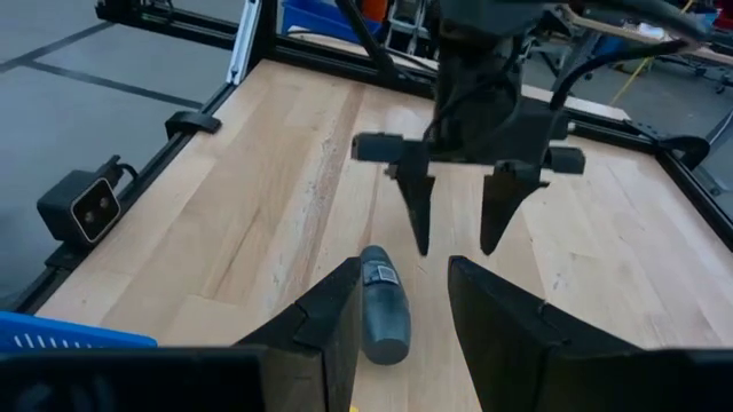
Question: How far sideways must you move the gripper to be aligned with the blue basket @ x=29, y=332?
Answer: 20.2 cm left

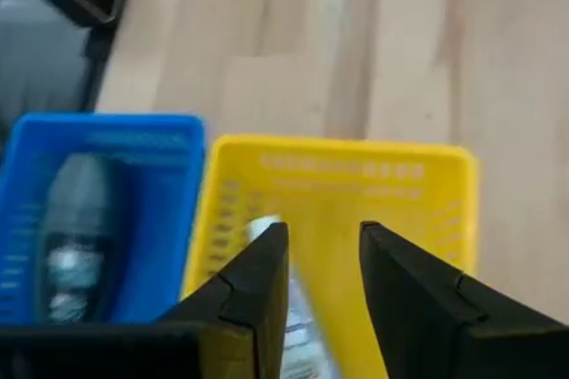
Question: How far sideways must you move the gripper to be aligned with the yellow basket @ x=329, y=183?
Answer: 1.2 cm right

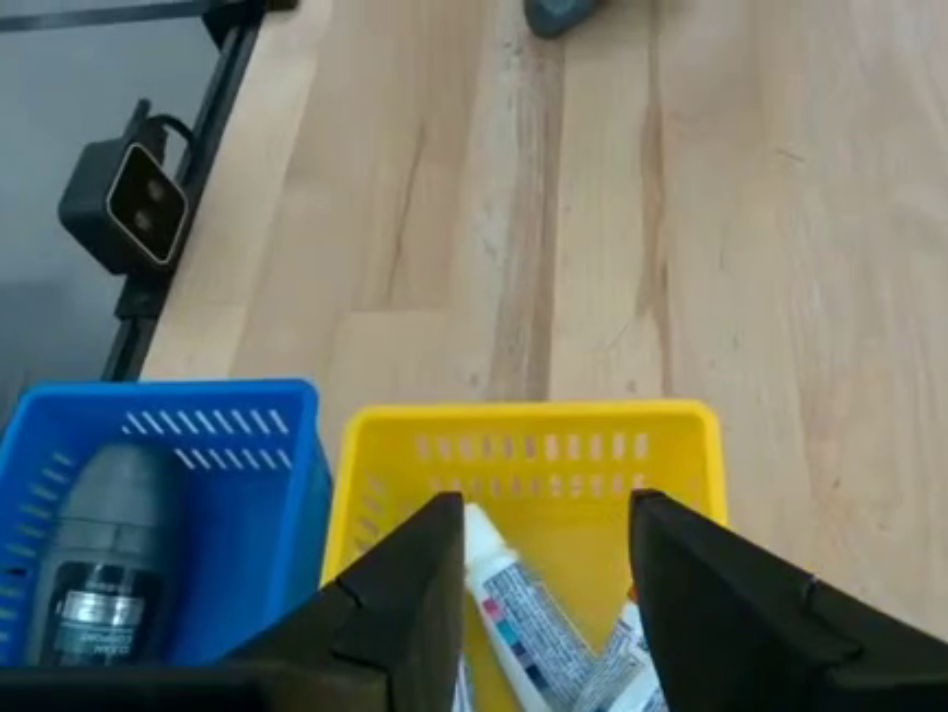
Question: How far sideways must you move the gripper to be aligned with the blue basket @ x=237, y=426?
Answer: 9.5 cm left

